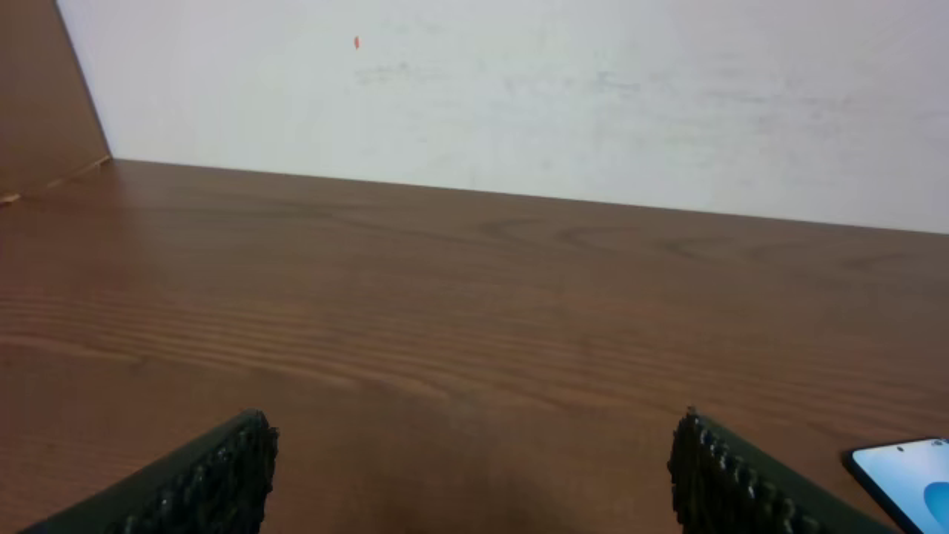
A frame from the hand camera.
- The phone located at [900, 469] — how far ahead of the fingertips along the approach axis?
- 12.9 centimetres
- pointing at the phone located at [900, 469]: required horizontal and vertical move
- 24.8 centimetres right, 15.7 centimetres down
